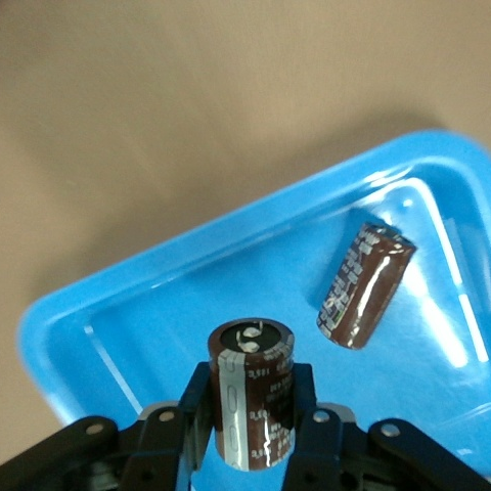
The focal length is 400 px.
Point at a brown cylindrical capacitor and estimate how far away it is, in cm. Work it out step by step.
Location: (251, 350)
Opposite edges: (250, 318), (250, 470)
Apparent size = 470 - 318 = 152 px
True size ~ 5.1 cm
Distance from the camera = focal length * true size / apparent size = 400 * 5.1 / 152 = 13.4 cm
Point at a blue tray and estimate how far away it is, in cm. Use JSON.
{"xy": [457, 360], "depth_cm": 23.4}
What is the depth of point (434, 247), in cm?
21.4
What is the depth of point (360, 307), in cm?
19.6
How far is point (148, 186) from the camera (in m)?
0.214
